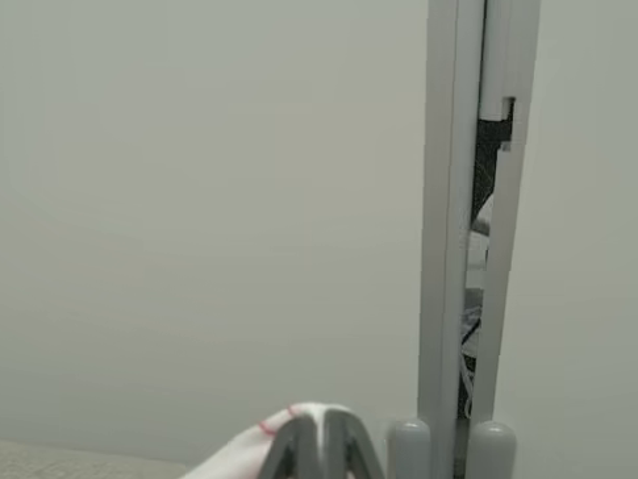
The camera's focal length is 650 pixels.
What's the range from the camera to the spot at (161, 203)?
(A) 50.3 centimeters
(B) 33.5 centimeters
A
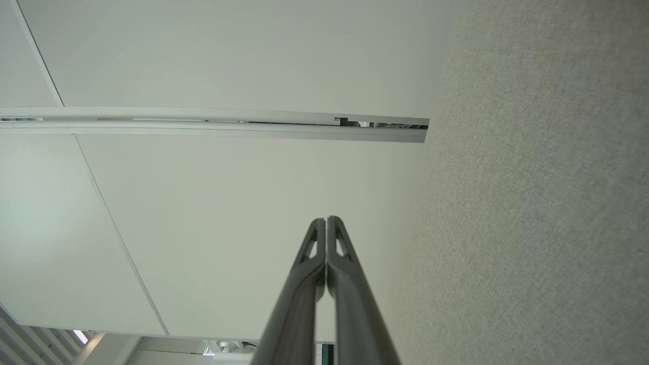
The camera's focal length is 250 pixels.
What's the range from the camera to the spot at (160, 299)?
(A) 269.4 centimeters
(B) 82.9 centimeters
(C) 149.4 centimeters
B
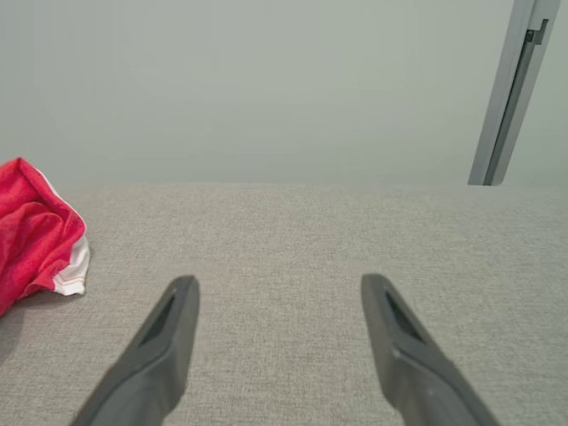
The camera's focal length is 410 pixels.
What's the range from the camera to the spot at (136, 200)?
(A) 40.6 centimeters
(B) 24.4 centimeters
A
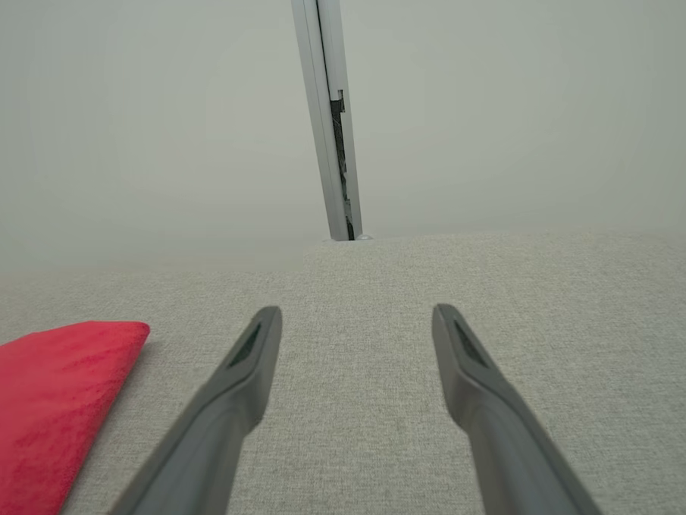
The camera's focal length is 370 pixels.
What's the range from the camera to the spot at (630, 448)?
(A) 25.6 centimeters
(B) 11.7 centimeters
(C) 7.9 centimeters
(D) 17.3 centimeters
D
